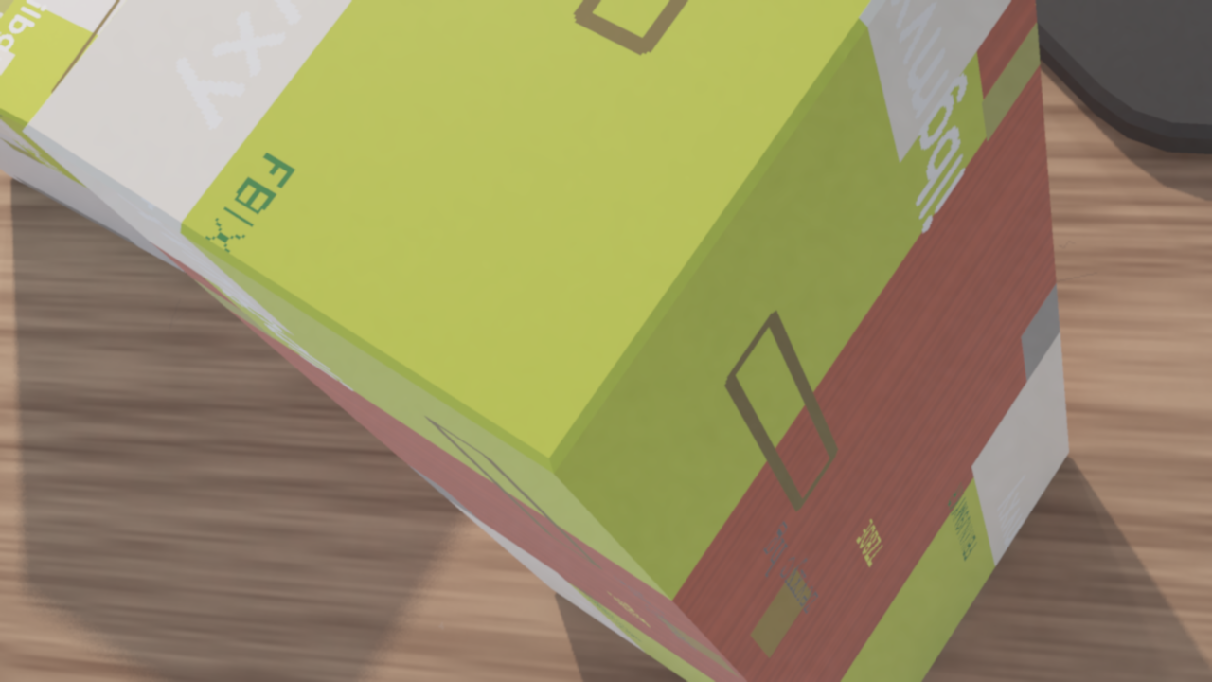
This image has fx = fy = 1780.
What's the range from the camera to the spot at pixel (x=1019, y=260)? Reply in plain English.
About 23.0 cm.

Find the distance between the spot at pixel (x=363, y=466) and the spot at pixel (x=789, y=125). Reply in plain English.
It comes to 22.0 cm.

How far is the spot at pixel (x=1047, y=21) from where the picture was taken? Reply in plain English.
I'd estimate 34.4 cm.

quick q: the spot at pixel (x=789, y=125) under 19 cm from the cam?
Yes

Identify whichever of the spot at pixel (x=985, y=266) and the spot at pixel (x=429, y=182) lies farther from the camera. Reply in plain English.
The spot at pixel (x=985, y=266) is deeper.

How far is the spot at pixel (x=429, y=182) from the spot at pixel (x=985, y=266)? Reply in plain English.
That's roughly 8.7 cm.

